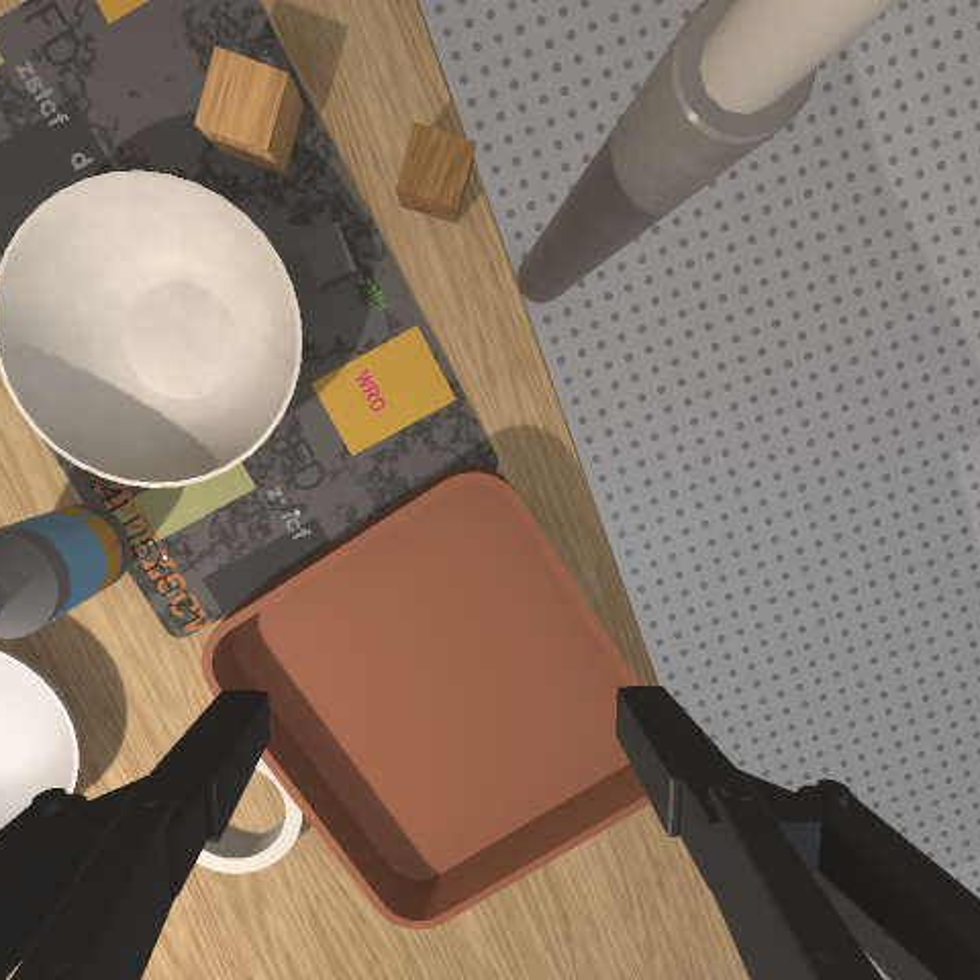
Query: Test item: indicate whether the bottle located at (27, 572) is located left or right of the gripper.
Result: Left.
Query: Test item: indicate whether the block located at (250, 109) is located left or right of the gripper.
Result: Left.
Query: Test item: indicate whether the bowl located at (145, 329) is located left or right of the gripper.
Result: Left.
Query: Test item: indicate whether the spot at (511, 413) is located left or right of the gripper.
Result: Right.
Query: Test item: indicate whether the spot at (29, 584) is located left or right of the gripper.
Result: Left.
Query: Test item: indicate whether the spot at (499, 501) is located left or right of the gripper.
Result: Right.
